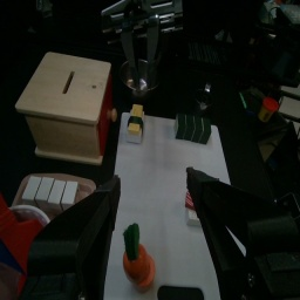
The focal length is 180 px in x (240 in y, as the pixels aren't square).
Relative to the camera, the wooden box located at <70, 104> sits at a depth of 34.8 cm.
Relative to the camera, the spot at pixel <80, 192> sits at a depth of 37.6 cm.
Relative to the camera, the spot at pixel <273, 158> sits at a depth of 147.5 cm.
Relative to the camera, the spot at pixel <6, 179> sits at a depth of 37.3 cm.
Relative to the camera, the spot at pixel <56, 261> sits at a depth of 6.8 cm.
Relative to the camera, the spot at pixel <184, 110> sits at a depth of 55.0 cm.
The spot at pixel <122, 100> and the spot at pixel <292, 164> differ in depth, and the closer of them is the spot at pixel <122, 100>.
Taking depth into account, the wooden box located at <70, 104> and the spot at pixel <292, 164> are 171.4 cm apart.
